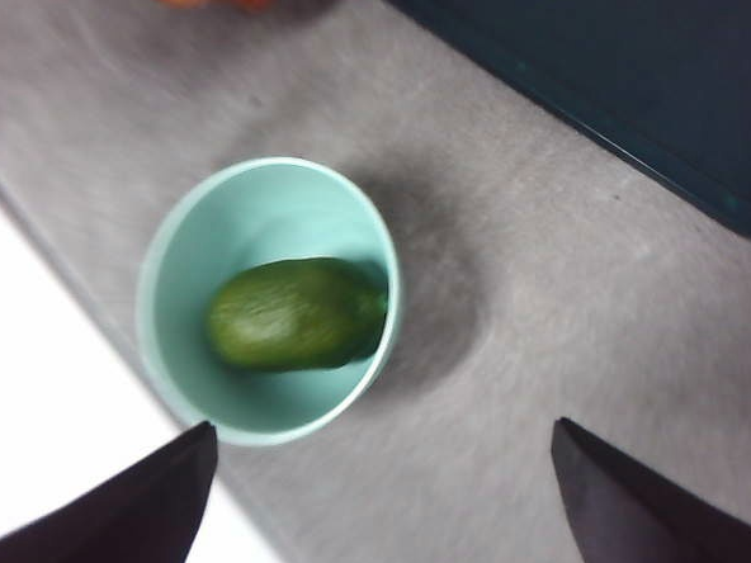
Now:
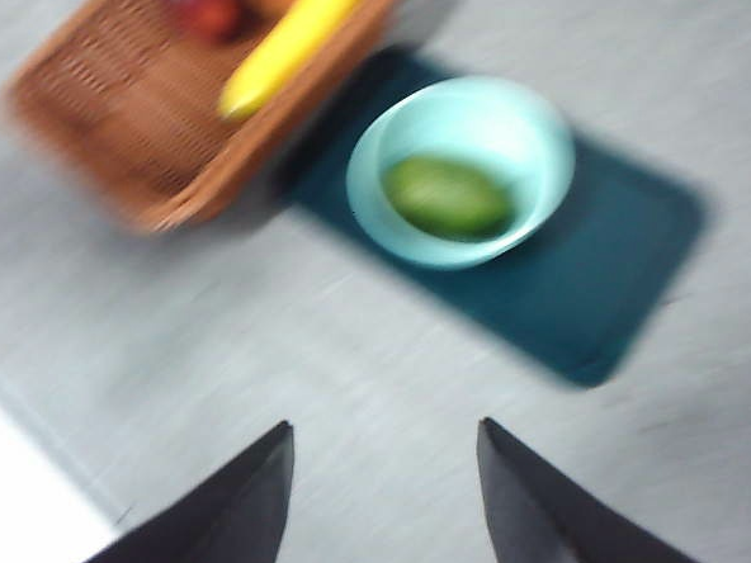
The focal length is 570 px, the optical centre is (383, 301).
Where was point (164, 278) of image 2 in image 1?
[203, 91]
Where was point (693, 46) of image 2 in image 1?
out of view
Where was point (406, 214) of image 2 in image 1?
out of view
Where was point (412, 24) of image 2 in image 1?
out of view
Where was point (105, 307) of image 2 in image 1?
[141, 129]
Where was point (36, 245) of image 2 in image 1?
[68, 57]
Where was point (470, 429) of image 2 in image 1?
[589, 292]
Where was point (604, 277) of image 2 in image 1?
out of view
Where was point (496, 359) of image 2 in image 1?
[639, 195]
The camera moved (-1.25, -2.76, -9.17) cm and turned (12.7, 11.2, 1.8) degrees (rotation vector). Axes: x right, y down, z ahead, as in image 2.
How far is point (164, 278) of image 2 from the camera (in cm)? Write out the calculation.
In image 1: (203, 91)
Lens distortion: small
Without the rotation = (203, 91) rotated by (-12.7, -11.2, -1.8) degrees = (80, 222)
Parallax in x = 80 - 164 = -84 px
Pixels from centre = 80 - 383 = -303 px
Depth = (focal length · move right - pixels from centre · move ahead) / parallax = (570 · (-1.25) - (-303) · (-9.17)) / (-84) = (-712.5 - 2778.51) / (-84) = -3491.01 / (-84) = 41.6 cm
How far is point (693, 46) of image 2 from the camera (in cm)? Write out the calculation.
In image 1: out of view, so can't triangulate
Estimated depth ≈ 41.1 cm
